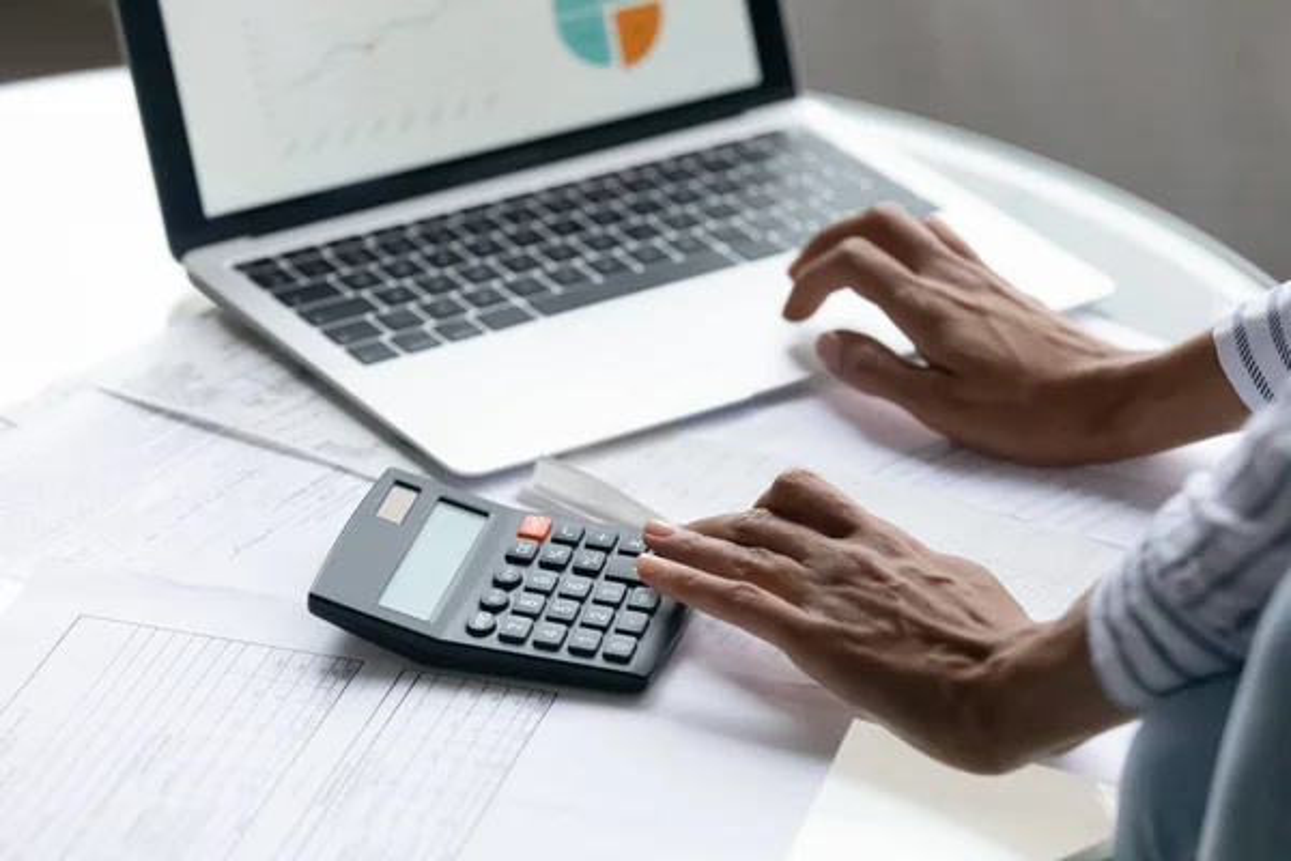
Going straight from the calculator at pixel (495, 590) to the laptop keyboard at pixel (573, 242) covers 24.6 cm.
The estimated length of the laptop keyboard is 25.8 cm.
